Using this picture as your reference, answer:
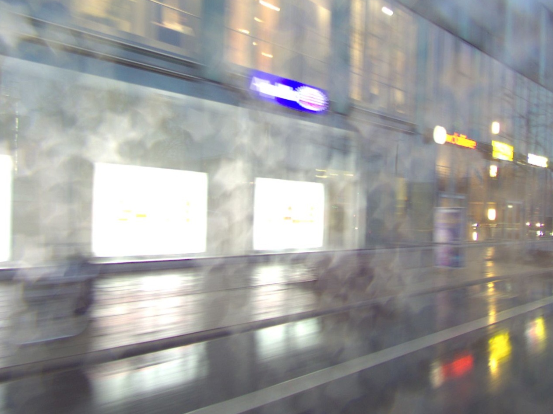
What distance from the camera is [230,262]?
1143 centimetres

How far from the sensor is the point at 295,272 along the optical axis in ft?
30.9

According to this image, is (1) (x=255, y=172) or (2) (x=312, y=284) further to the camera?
(1) (x=255, y=172)

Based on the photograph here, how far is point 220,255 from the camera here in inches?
445

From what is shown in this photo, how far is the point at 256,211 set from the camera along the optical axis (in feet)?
39.7

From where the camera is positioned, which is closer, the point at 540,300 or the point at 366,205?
the point at 540,300

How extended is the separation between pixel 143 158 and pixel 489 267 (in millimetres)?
9966

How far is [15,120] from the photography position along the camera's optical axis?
7.99 meters

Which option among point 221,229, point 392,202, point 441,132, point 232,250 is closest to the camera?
point 232,250

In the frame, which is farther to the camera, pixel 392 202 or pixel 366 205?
pixel 392 202

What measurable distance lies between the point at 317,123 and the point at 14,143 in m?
5.89

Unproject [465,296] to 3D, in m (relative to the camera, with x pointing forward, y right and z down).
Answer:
(11.76, 4.97, 2.28)

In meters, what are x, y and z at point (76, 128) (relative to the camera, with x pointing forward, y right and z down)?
(8.91, -4.20, -1.59)

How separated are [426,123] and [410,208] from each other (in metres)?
3.47

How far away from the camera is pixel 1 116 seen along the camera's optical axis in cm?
789

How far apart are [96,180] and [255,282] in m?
4.50

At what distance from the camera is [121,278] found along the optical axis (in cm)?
860

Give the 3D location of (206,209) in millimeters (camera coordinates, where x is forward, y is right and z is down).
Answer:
(23722, -3869, 114)

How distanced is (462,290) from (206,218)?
14513 mm

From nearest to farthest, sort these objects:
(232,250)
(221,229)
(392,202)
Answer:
(232,250) → (392,202) → (221,229)

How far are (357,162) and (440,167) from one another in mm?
11168

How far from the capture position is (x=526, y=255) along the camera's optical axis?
1577 cm

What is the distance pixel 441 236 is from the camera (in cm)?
1242
